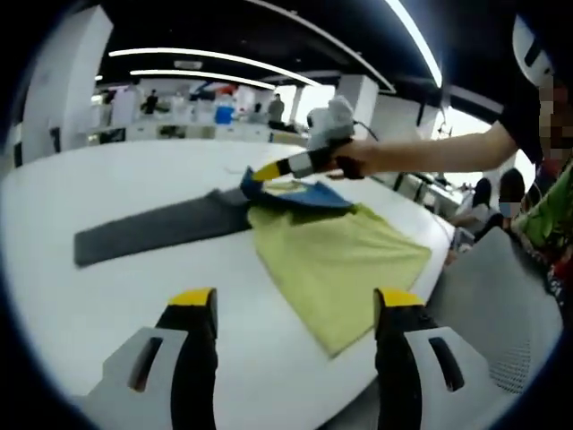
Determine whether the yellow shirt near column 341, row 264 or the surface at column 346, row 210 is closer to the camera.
yellow shirt near column 341, row 264
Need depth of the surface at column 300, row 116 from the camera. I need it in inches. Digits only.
217.8
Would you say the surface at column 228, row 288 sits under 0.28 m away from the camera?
Yes.
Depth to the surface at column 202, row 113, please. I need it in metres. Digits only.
2.040
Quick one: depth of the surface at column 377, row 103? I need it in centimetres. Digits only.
432.5
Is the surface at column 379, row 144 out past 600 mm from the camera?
No.
